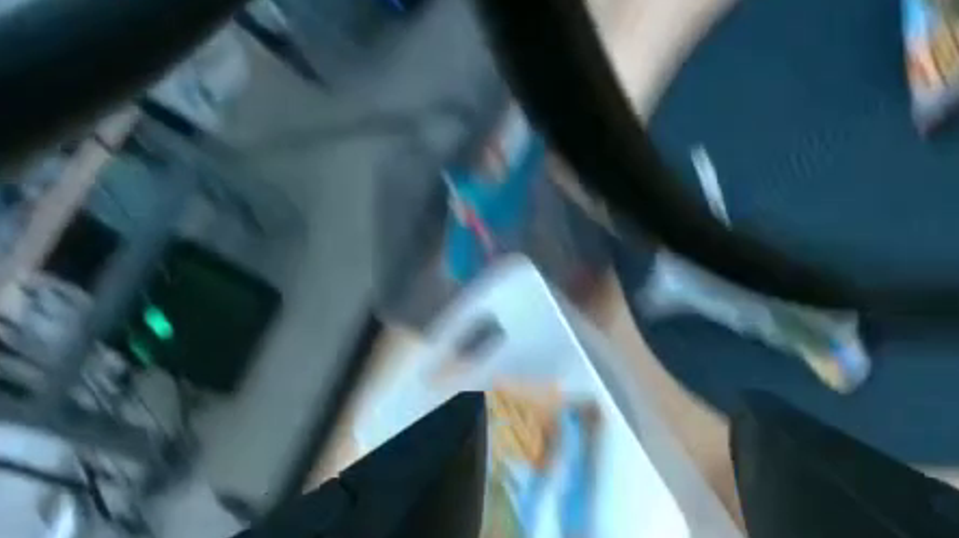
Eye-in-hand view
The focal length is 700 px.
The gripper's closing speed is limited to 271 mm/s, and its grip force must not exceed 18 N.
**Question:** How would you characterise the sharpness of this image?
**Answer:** The image is noticeably blurred throughout.

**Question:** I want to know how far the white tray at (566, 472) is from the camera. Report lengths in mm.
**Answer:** 340

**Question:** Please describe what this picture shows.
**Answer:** A blurred, tilted view from a gripper shows a white board-like object with a colourful item on it, a dark blue surface holding other items, and a cluttered floor area with equipment to the left.

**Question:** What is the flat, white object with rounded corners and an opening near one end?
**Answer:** A white board or tray

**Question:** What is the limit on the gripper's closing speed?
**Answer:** 271 mm/s

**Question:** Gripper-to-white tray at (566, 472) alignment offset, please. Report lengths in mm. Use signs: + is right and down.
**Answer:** (-2, 138)

